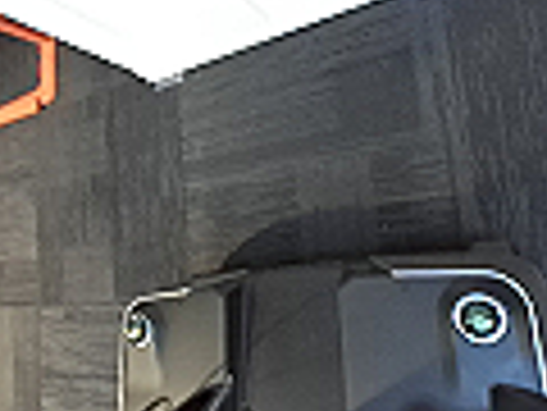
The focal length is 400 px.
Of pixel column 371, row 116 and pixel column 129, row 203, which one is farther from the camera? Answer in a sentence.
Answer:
I think pixel column 129, row 203.
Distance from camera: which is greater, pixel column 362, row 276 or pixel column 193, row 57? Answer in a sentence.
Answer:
Pixel column 193, row 57 is further away.
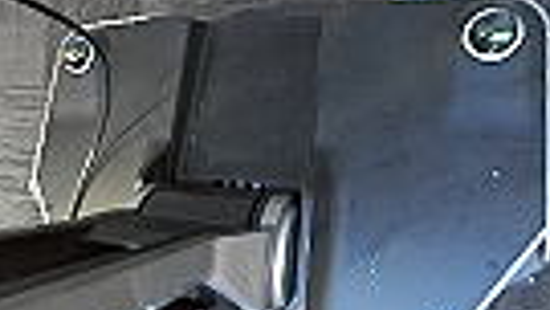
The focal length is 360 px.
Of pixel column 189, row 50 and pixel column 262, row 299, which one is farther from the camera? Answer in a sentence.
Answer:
I think pixel column 189, row 50.
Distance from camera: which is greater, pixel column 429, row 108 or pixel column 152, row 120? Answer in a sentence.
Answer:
Pixel column 152, row 120 is further away.
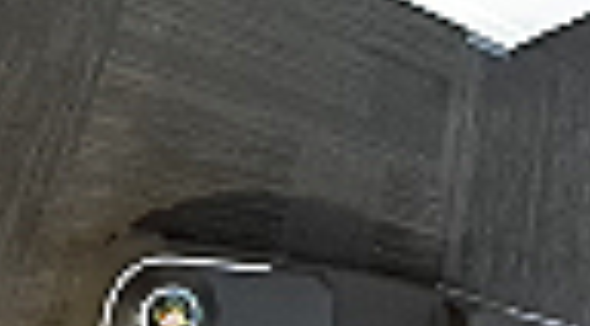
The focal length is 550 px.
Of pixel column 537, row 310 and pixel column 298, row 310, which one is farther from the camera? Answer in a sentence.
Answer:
I think pixel column 537, row 310.
